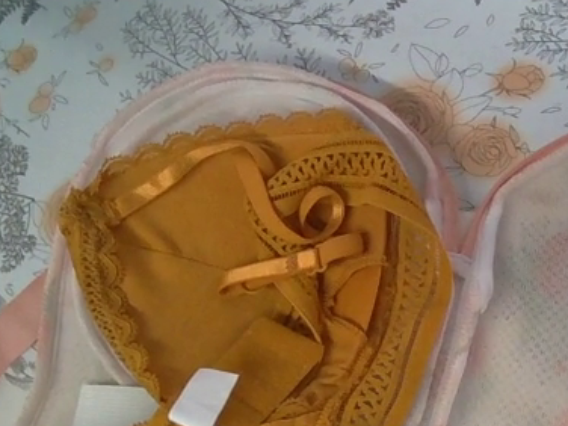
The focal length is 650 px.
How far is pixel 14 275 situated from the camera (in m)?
0.355

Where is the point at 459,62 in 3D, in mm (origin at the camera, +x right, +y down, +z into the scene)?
(84, -73, 309)

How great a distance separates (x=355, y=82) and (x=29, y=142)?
0.182m

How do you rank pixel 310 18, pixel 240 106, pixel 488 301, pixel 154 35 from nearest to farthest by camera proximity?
pixel 488 301 < pixel 240 106 < pixel 310 18 < pixel 154 35

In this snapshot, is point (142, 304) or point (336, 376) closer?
point (336, 376)

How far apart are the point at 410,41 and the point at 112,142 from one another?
148 millimetres

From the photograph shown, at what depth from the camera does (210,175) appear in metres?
0.281

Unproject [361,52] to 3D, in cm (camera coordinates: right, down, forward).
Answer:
(4.0, -8.1, 33.4)

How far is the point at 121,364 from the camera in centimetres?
28.0

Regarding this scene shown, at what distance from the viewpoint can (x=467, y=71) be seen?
30.6 centimetres

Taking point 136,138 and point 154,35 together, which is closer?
point 136,138

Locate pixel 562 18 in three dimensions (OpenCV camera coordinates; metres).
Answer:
(0.132, -0.094, 0.299)

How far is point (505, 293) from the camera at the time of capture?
0.837 ft

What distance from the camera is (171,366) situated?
0.251 metres

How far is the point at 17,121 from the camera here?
0.399m

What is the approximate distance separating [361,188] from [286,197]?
29mm

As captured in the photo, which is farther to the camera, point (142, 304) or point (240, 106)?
point (240, 106)

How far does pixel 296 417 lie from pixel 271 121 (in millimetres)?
122

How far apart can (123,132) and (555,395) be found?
220 millimetres

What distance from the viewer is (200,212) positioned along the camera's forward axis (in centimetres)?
28.1

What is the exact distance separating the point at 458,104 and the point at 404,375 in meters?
0.136

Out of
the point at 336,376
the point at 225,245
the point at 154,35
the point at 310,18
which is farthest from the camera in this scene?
the point at 154,35

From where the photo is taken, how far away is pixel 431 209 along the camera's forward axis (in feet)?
0.834
